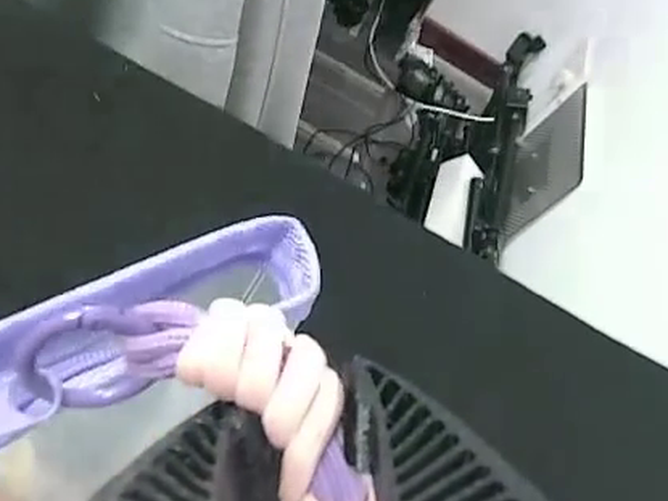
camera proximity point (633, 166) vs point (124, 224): Point (124, 224)
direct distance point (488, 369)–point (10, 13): 36.8 centimetres
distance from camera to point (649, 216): 95.4 centimetres
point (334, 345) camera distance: 42.6 centimetres
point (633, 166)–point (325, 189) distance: 71.4 centimetres
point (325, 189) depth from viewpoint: 48.4 centimetres
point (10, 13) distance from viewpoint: 45.6 centimetres
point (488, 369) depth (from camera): 46.3 centimetres
